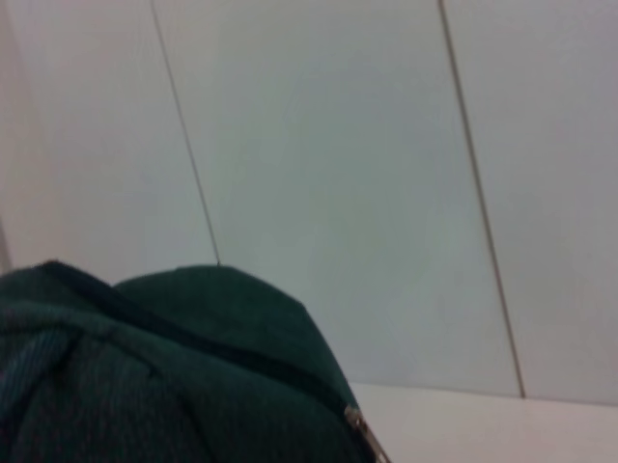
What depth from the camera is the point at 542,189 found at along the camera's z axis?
17.06 inches

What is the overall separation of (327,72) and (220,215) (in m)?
0.238

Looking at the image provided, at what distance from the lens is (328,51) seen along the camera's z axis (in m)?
0.538

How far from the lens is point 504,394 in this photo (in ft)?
1.607

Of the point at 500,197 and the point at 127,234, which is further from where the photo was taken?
the point at 127,234

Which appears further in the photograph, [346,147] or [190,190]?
[190,190]

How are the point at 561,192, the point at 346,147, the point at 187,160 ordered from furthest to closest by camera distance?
the point at 187,160, the point at 346,147, the point at 561,192

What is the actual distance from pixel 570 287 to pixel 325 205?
0.240 m

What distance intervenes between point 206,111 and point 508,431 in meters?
0.461

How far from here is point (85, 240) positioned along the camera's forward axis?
37.95 inches

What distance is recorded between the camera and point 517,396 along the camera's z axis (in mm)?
482

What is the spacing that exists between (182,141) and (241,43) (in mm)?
163

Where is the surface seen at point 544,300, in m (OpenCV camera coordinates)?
(0.174, 0.051, 0.450)

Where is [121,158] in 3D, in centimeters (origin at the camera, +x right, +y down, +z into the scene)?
(-27.4, -10.6, 82.8)

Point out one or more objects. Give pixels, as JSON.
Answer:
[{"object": "bag", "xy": [145, 385]}]

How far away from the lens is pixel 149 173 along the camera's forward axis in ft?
2.586

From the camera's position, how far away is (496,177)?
45.5cm

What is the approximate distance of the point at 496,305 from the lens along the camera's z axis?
1.568 feet
